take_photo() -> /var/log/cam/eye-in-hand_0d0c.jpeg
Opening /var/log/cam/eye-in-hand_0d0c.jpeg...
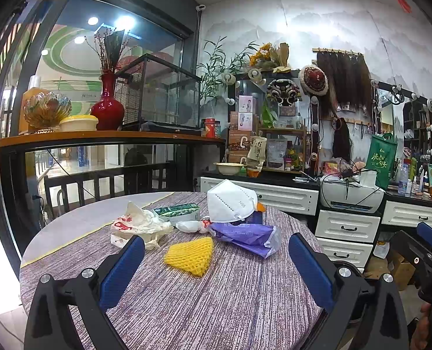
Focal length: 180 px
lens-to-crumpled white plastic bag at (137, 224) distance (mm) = 371
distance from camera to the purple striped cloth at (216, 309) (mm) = 189
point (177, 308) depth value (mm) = 187
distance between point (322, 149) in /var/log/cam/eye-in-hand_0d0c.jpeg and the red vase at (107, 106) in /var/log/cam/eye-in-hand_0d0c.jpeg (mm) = 1493
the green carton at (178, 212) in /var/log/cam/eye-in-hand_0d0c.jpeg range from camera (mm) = 444
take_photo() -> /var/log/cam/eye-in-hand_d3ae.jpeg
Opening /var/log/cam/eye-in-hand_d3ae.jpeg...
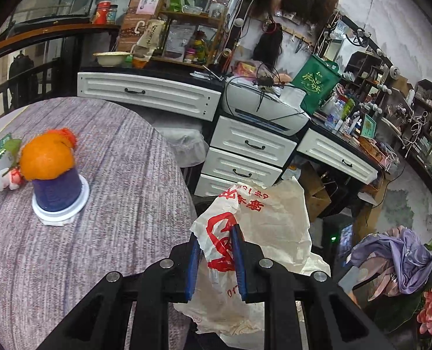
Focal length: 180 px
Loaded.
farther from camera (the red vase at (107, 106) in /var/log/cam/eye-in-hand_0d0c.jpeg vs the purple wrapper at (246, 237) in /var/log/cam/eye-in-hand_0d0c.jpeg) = red vase
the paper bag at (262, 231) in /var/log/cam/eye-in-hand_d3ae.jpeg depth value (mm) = 133
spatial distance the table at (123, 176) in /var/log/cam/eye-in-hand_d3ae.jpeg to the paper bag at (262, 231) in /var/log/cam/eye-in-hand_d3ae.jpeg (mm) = 205
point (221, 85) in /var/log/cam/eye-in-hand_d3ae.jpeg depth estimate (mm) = 724
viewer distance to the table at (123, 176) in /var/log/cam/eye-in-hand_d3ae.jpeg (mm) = 236
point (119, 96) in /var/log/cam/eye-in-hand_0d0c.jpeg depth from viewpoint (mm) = 1056
